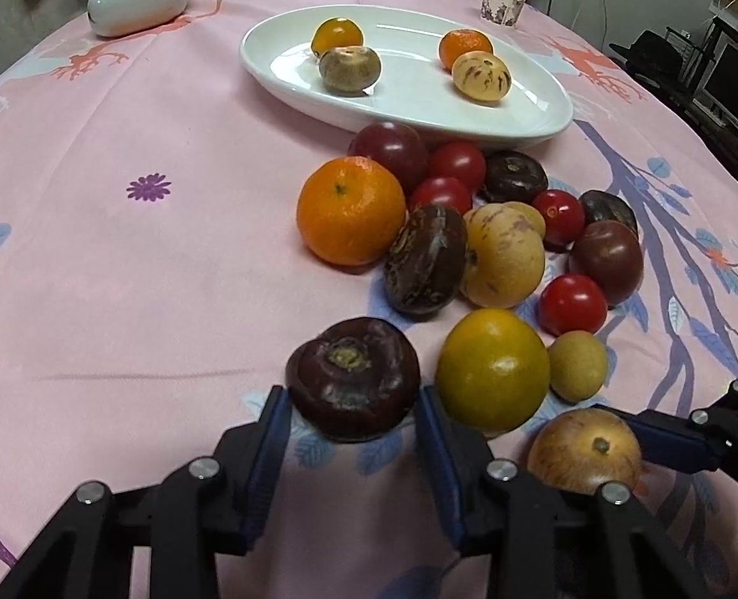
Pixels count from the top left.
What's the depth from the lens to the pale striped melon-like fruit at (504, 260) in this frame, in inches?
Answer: 5.4 inches.
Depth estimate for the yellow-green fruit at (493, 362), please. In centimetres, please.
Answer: 11.4 centimetres.
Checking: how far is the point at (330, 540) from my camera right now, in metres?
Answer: 0.102 metres.
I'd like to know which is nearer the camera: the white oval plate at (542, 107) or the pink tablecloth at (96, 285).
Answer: The pink tablecloth.
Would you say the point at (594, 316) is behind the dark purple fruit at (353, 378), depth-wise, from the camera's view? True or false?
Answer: True.
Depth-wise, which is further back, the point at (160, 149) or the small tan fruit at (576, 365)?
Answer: The point at (160, 149).
